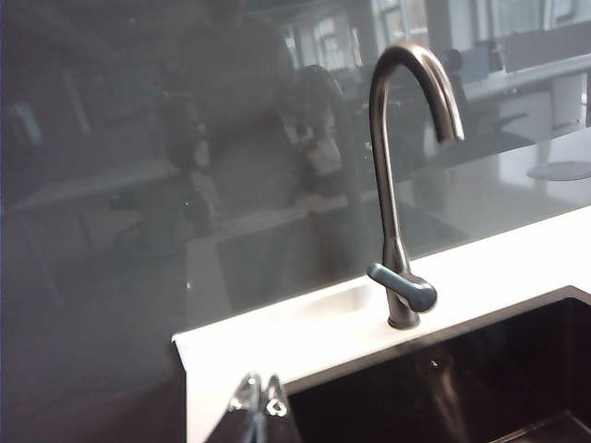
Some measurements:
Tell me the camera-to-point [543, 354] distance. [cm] 61.8
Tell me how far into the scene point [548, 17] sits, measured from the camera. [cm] 65.6
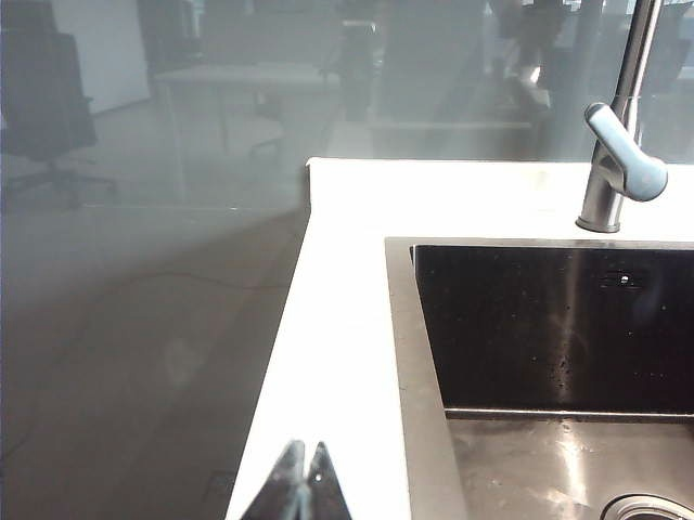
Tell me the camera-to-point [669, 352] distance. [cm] 53.1
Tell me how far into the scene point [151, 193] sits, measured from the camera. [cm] 63.9
